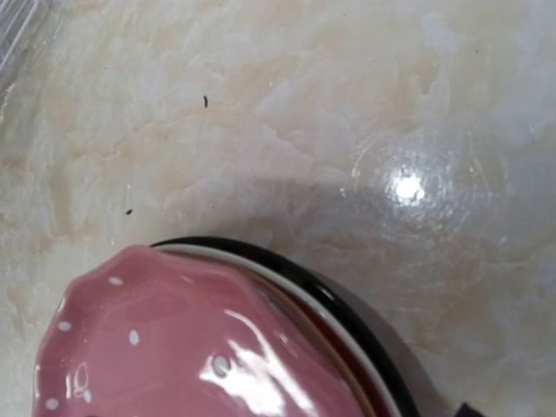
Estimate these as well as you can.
* **point-to-point distance the point at (103, 156)–the point at (56, 208) (meters):** 0.06
* **point-to-point distance the point at (300, 198)–the point at (532, 173) (meters):** 0.10
* **point-to-point distance the point at (534, 113)–the point at (251, 212) (meters):** 0.14
* **the point at (103, 156) depth value (meters):** 0.29
* **the point at (56, 208) z distance from camera (meters):** 0.31
* **the point at (300, 198) z distance from camera (meters):** 0.21
* **the point at (534, 113) depth from viewpoint (meters):** 0.16
